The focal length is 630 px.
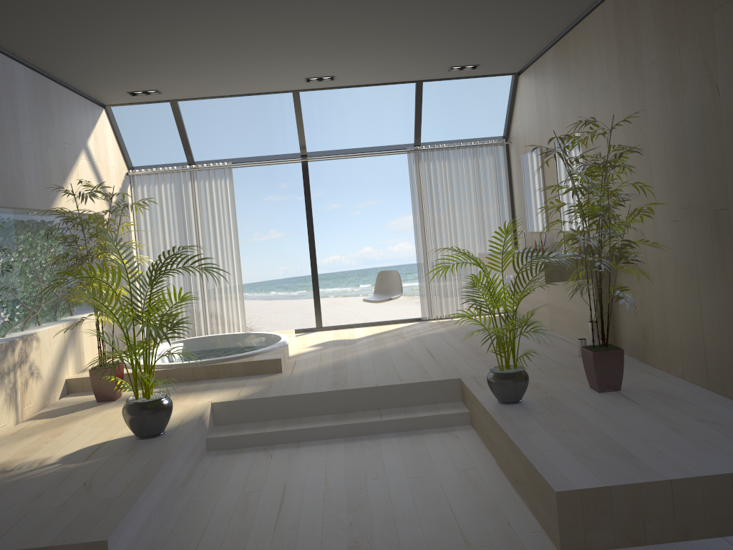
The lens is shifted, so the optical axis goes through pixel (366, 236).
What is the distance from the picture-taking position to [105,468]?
11.1 ft

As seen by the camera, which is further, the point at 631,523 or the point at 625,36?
the point at 625,36

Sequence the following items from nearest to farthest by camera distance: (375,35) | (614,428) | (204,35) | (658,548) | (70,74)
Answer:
1. (658,548)
2. (614,428)
3. (204,35)
4. (375,35)
5. (70,74)

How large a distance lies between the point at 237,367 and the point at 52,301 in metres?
1.64

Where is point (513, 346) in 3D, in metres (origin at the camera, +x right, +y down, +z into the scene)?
(0.92, 0.68, 3.95)

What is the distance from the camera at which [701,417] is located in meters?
3.38

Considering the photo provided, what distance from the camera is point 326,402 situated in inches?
183

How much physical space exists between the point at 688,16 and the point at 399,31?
2.23 meters

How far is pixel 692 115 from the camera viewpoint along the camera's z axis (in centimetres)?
377

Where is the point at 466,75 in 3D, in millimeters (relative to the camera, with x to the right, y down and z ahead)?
(1098, -1774, 6967)

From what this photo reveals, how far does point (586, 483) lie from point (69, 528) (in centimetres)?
220

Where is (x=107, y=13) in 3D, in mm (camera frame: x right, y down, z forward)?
(-1741, -1500, 4264)

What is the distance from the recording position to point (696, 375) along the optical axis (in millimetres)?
3971

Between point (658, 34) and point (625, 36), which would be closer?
point (658, 34)

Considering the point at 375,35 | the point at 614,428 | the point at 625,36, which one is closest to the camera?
the point at 614,428

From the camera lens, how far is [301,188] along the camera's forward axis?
17.8 m

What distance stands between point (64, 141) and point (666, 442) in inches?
209

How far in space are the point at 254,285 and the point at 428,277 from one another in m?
10.7

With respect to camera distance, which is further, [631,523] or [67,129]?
[67,129]

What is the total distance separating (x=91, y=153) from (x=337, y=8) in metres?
3.25

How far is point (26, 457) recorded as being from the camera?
370 centimetres

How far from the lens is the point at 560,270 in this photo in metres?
5.12

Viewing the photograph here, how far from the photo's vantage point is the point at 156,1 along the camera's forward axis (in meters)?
4.12
